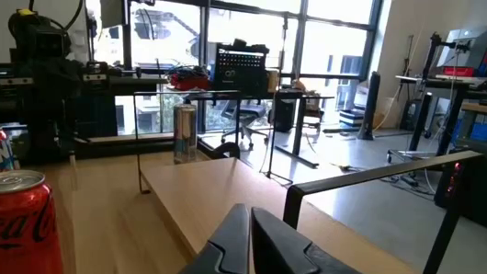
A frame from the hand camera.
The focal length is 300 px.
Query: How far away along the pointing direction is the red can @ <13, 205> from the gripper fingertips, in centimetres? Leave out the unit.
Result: 14.0
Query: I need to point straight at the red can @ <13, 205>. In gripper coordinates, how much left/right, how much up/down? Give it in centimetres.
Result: left by 20.3 and down by 6.9
